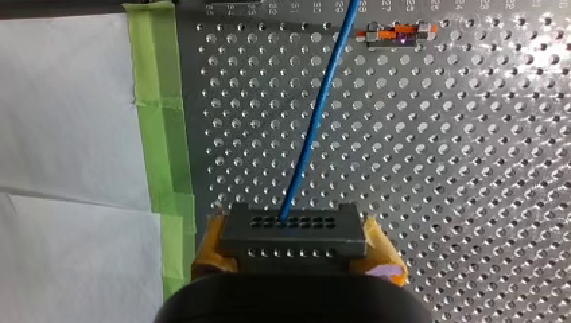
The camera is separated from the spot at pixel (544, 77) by 34.6 centimetres.
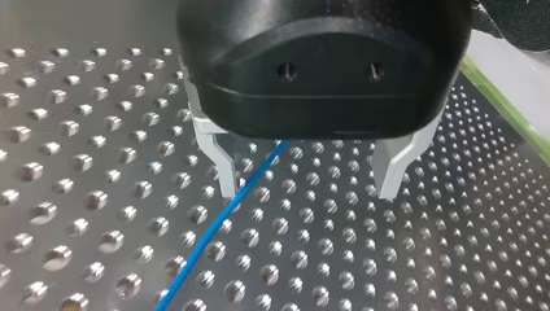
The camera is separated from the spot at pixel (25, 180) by 16.1 centimetres.
